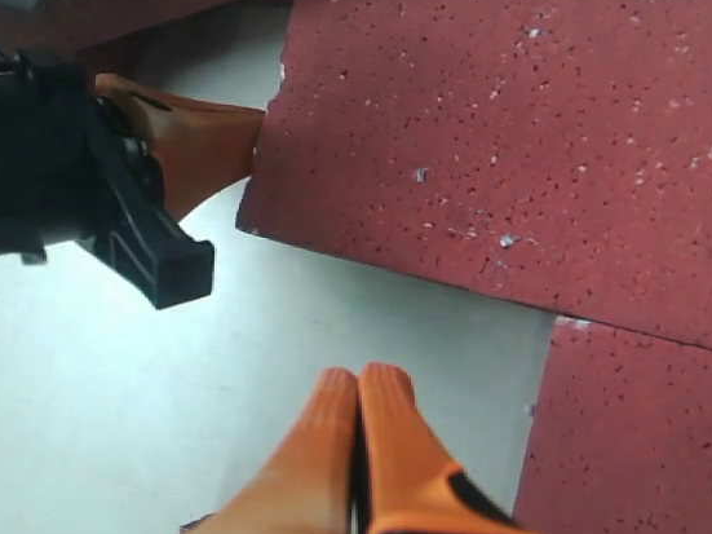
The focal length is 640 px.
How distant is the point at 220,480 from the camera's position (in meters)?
0.315

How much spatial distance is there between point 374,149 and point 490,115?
4.7 centimetres

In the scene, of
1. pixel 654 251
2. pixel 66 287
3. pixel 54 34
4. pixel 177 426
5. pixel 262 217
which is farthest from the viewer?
pixel 66 287

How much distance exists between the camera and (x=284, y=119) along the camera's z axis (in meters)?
0.269

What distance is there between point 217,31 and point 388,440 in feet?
1.019

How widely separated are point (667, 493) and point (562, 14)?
6.57 inches

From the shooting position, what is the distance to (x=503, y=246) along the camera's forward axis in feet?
0.750

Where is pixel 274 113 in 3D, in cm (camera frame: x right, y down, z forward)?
(-3.5, -6.6, 27.1)

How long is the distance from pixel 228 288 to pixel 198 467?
89 millimetres

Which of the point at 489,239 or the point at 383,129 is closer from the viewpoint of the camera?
the point at 489,239

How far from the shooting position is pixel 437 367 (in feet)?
0.919

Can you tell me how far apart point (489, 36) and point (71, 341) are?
27.3 centimetres

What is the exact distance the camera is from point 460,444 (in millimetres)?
273

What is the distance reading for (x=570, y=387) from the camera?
215 mm

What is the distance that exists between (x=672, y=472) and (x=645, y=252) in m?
0.070

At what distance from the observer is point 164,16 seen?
0.957ft

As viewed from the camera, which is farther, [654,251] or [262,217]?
[262,217]

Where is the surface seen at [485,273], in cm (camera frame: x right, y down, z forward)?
(4.7, 0.2, 23.0)

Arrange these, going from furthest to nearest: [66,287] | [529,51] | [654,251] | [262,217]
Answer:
[66,287] → [262,217] → [529,51] → [654,251]

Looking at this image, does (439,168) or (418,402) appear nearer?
(439,168)

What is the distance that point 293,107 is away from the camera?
268 mm

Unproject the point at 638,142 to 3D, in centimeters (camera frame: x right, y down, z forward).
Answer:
(9.7, -4.2, 21.7)

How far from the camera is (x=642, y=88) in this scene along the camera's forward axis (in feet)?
0.716
